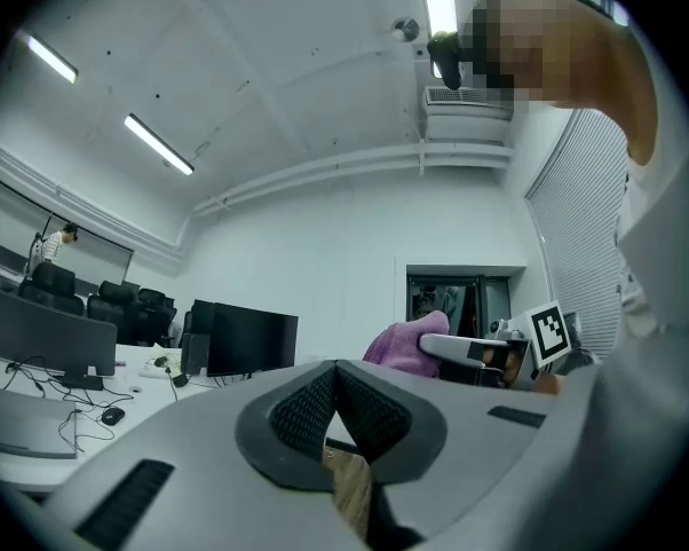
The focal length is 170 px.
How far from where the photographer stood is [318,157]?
2261 millimetres

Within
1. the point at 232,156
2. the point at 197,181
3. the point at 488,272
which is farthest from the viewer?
the point at 197,181

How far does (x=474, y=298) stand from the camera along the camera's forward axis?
158.3 cm

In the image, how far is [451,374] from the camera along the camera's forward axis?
0.188m

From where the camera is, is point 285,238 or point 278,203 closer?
point 285,238

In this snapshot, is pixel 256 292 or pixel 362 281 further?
pixel 256 292

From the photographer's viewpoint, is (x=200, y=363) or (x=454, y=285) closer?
(x=200, y=363)

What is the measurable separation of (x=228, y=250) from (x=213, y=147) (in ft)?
5.616

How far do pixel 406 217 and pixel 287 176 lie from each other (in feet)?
5.178

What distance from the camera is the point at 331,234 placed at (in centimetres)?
196.1

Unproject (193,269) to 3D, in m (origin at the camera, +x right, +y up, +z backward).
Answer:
(-2.941, 0.115, -2.715)

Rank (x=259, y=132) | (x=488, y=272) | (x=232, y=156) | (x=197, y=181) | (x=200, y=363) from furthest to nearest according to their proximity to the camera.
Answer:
(x=197, y=181) > (x=232, y=156) > (x=259, y=132) > (x=488, y=272) > (x=200, y=363)

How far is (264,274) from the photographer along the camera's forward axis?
2.095 metres

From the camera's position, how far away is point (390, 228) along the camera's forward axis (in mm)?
1770

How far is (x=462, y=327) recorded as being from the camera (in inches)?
61.36

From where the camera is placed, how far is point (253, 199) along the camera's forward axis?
2.713 metres

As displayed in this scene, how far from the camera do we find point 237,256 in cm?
238.4

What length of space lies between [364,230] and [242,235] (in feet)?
6.528

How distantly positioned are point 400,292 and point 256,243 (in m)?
2.042

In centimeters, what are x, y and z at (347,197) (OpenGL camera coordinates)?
(4.1, 98.1, -206.7)

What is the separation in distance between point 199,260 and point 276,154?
2.419 m

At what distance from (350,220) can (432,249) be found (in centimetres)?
93.7

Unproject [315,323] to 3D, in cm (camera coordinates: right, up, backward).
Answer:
(-29.4, -48.9, -169.9)
